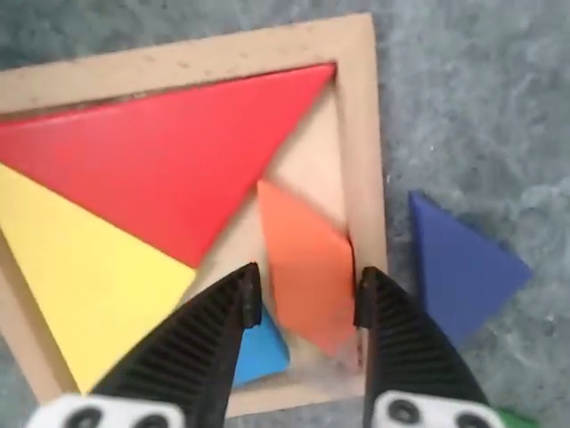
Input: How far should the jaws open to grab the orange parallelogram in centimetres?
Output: Approximately 2.8 cm.
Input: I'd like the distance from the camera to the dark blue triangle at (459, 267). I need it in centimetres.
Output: Approximately 13.1 cm.
